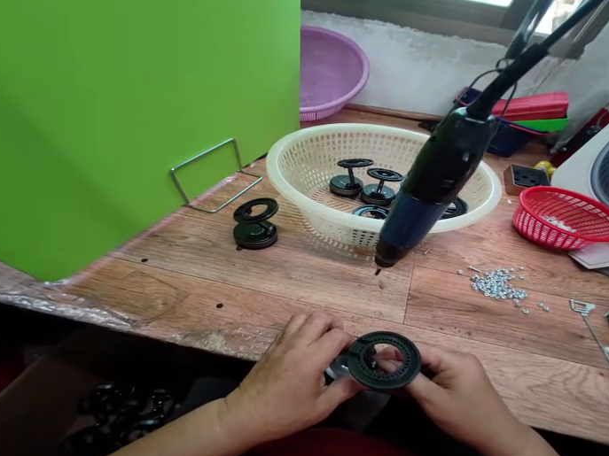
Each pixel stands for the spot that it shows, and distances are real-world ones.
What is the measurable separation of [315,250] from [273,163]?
6.53 inches

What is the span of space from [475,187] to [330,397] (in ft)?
1.303

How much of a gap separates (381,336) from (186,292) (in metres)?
0.244

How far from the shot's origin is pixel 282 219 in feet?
1.524

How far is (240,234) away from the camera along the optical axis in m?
0.408

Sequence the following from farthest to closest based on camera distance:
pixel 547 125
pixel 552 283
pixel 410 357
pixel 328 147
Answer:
1. pixel 547 125
2. pixel 328 147
3. pixel 552 283
4. pixel 410 357

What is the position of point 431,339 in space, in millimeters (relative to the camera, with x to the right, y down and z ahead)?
(149, 174, 297)

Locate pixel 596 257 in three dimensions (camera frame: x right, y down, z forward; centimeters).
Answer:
(46.4, 6.1, 37.4)

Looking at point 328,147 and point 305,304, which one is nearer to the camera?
point 305,304

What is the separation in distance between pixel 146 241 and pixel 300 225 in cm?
21.3

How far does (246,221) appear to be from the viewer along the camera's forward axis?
369 millimetres

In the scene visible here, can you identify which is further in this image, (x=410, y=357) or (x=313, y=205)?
(x=313, y=205)

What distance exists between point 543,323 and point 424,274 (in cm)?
17.1

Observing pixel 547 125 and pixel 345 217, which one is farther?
pixel 547 125

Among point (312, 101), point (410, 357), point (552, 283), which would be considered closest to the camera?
point (410, 357)

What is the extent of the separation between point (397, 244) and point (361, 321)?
0.157m

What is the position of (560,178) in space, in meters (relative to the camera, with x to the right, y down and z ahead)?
(0.530, -0.139, 0.517)

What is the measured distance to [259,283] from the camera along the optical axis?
0.362m

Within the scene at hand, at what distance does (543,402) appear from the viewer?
239 millimetres

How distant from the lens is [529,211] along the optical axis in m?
0.401

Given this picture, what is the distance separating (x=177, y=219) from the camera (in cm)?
45.9

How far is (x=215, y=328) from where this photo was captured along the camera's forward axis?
0.314 metres

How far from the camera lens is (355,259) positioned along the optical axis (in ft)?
1.301
